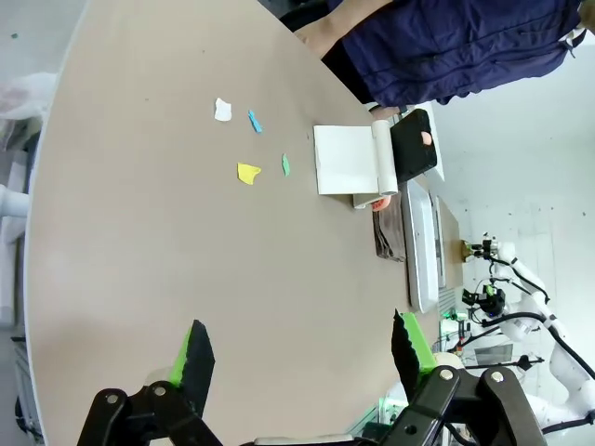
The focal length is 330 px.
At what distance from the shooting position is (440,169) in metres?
1.713

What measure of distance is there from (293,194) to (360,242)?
0.202m

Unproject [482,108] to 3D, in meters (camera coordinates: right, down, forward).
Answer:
(1.804, -1.335, 2.884)

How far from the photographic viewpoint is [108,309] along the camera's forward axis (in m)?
0.192

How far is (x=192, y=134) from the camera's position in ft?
0.891

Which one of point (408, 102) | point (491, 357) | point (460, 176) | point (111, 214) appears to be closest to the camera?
point (111, 214)

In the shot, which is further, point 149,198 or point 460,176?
point 460,176

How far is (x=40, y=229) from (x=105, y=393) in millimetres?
128

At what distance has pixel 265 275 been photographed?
0.338 meters

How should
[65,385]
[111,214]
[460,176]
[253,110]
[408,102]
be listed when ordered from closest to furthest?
[65,385], [111,214], [253,110], [408,102], [460,176]

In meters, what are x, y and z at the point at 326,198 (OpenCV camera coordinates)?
(0.032, -0.060, 0.471)

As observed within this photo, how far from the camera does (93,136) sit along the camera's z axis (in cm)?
19.0

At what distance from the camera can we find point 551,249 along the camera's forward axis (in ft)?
10.051

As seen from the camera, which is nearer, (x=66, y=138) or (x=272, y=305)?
(x=66, y=138)

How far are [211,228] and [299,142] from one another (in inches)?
7.83

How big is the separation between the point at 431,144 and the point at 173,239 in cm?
34.5

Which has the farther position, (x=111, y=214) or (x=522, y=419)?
(x=111, y=214)

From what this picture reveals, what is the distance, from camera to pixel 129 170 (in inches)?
8.51

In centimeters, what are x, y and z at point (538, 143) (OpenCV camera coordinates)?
(276.4, -114.3, 317.6)

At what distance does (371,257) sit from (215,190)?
14.75 inches

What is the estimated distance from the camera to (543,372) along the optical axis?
2776mm

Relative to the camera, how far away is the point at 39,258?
155 millimetres

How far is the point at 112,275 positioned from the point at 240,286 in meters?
0.128
